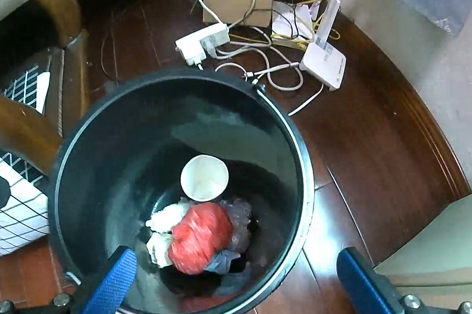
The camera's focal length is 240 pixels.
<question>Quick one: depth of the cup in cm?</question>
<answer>Approx. 35.4 centimetres.</answer>
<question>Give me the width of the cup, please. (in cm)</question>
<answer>Approx. 7.3 centimetres.</answer>
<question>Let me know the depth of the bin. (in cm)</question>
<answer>Approx. 20.0 centimetres.</answer>
